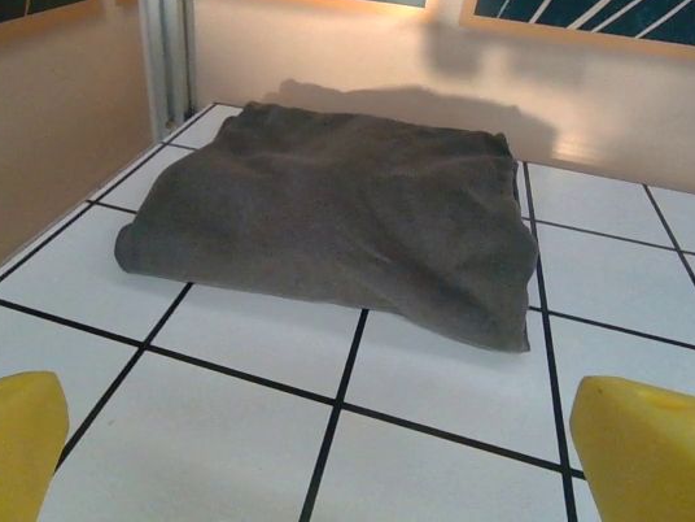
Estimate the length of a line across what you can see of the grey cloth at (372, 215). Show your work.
Real size: about 21.4 cm
Edge pixels: (164, 171), (536, 250)
Size in pixels = sqrt((536 - 164)^2 + (250 - 171)^2) = 380 px
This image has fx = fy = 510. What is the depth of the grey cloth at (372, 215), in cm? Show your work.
Distance from the camera = focal length * real size / size in pixels = 510 * 21.4 / 380 = 28.7 cm
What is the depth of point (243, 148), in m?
0.368
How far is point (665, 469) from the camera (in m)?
0.071
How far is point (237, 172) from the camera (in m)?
0.311
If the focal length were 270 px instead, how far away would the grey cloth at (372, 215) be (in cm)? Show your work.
Distance from the camera = focal length * real size / size in pixels = 270 * 21.4 / 380 = 15.2 cm
